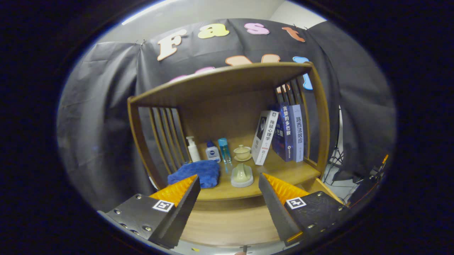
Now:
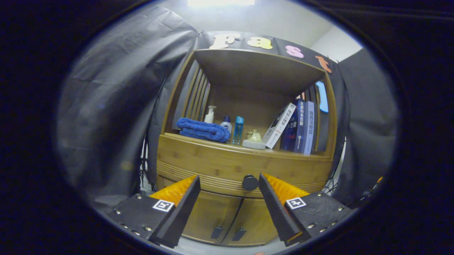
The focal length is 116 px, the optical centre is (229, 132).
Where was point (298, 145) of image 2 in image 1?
[288, 154]
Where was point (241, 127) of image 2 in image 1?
[226, 149]
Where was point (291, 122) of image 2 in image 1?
[277, 129]
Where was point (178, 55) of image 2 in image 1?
[129, 83]
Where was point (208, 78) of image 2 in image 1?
[169, 106]
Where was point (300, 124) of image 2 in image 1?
[288, 133]
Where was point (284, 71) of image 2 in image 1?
[252, 76]
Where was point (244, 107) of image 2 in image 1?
[223, 121]
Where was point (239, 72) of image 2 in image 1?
[197, 92]
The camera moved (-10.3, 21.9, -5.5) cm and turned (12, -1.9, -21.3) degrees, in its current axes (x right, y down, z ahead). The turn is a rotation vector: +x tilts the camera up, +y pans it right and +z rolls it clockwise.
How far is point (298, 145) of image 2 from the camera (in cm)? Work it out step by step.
Match in image 1: (288, 154)
Lens distortion: too large to triangulate
Estimated depth ≈ 42.8 cm
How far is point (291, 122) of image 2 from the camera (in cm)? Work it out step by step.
Match in image 1: (277, 129)
Lens distortion: too large to triangulate
Estimated depth ≈ 50.5 cm
